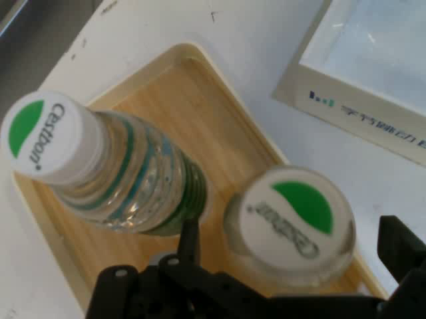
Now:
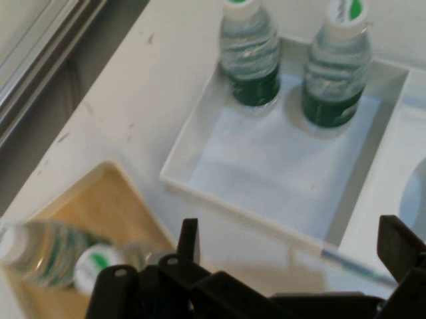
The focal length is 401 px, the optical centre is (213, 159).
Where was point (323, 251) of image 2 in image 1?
out of view
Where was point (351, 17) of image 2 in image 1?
out of view
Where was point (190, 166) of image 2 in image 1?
[323, 59]
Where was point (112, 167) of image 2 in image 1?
[191, 56]
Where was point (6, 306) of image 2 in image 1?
[24, 249]
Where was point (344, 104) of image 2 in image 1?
out of view
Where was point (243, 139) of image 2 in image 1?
[407, 24]
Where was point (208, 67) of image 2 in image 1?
out of view
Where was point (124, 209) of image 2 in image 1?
[207, 120]
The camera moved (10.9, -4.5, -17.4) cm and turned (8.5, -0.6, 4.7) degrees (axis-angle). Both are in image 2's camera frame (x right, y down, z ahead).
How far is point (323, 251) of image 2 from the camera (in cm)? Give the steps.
Match in image 1: out of view, so can't triangulate
Depth ≈ 42.9 cm
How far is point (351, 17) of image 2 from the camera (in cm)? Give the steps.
Match in image 1: out of view, so can't triangulate
Depth ≈ 30.7 cm
